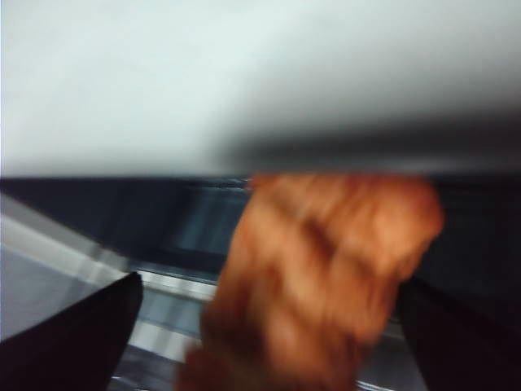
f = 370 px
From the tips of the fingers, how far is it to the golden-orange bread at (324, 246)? about 2.2 centimetres
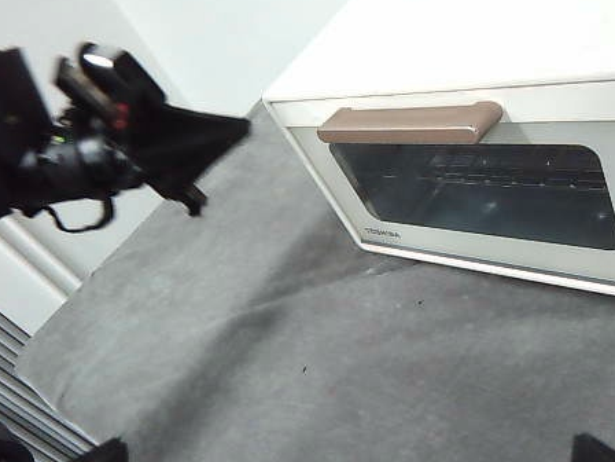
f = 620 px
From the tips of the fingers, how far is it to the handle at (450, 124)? about 28.2 centimetres
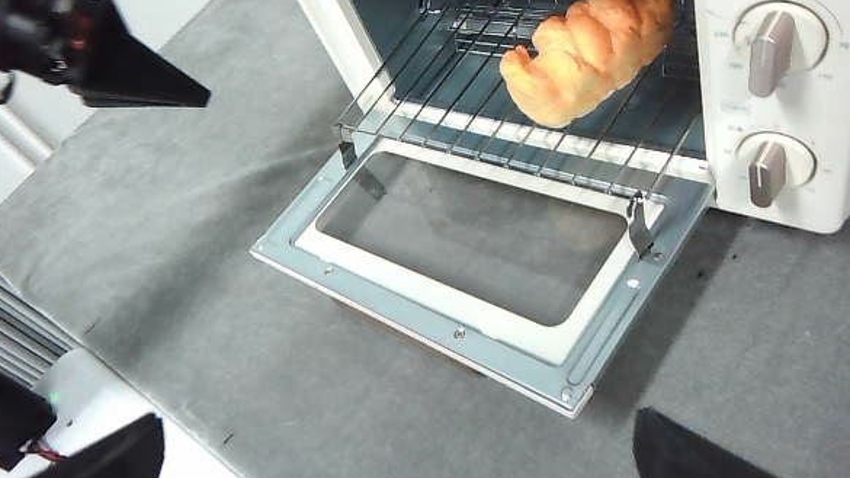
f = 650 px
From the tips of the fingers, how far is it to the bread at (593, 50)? about 31.4 centimetres
